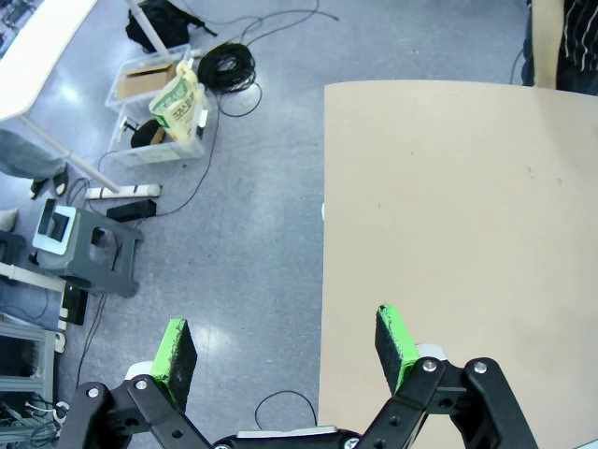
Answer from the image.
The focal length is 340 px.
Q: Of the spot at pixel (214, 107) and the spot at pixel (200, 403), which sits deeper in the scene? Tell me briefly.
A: My answer is the spot at pixel (214, 107).
